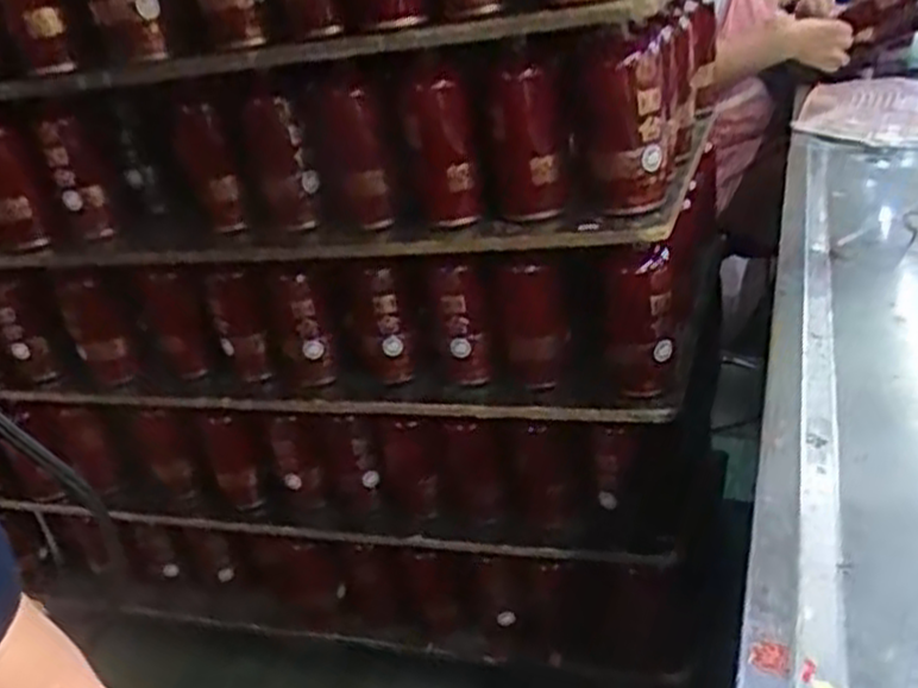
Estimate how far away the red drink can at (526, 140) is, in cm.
90.8
